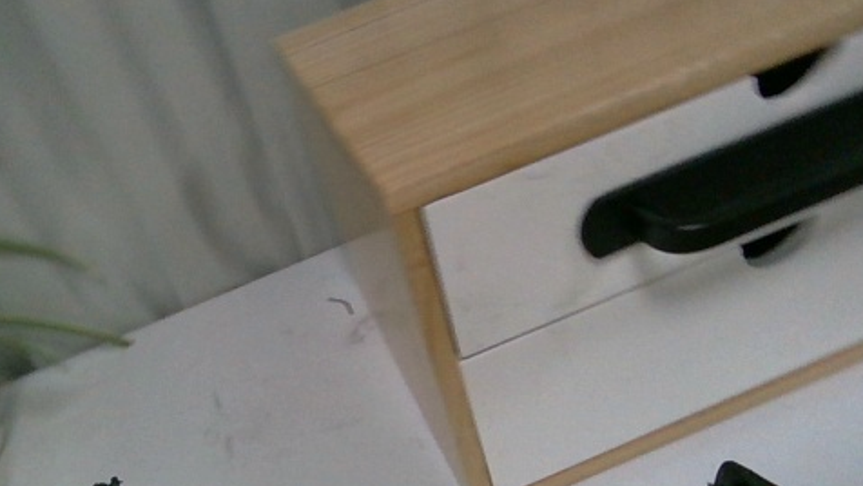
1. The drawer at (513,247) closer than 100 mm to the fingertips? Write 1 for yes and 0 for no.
0
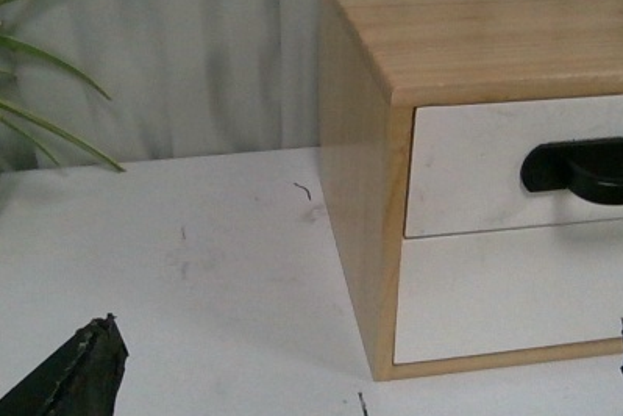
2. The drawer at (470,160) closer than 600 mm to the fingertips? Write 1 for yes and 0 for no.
1
